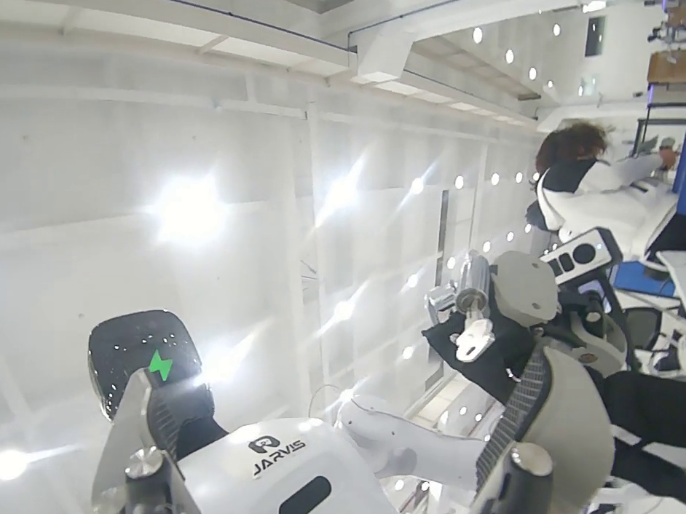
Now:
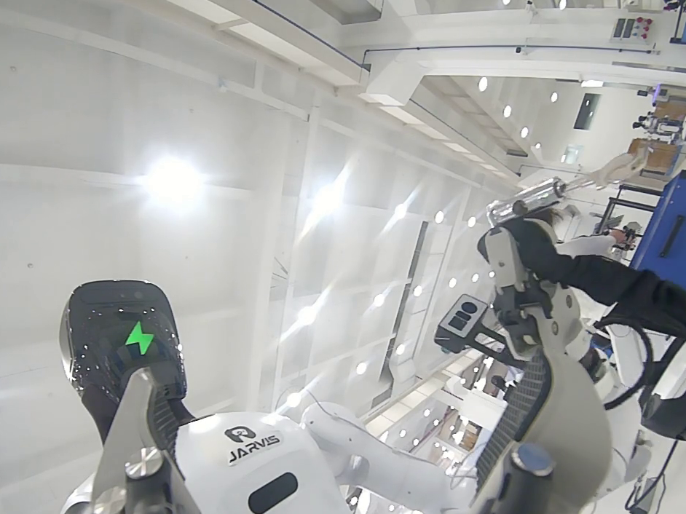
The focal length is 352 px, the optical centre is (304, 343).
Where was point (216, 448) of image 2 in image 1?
[240, 462]
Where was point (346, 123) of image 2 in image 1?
[344, 111]
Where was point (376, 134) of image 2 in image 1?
[377, 113]
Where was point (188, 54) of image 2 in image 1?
[179, 85]
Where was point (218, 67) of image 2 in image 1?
[210, 89]
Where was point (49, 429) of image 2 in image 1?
hidden
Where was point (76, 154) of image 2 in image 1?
[97, 205]
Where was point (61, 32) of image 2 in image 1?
[60, 94]
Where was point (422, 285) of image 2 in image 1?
[455, 256]
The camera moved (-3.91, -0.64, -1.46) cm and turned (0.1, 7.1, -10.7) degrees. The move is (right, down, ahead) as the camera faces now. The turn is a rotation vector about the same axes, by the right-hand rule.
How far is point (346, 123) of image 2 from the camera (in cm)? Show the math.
Same point in image 1: (344, 111)
Lens distortion: small
Without the rotation = (344, 111) rotated by (-0.1, -7.1, 10.7) degrees = (342, 122)
Disparity in x = 342 − 346 = -4 px, too small to triangulate
Depth by eye ≈ 470.8 cm
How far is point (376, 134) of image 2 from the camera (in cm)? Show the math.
Same point in image 1: (377, 113)
Lens distortion: small
Without the rotation = (377, 113) rotated by (-0.1, -7.1, 10.7) degrees = (373, 133)
Disparity in x = 373 − 376 = -3 px, too small to triangulate
Depth by eye ≈ 511.0 cm
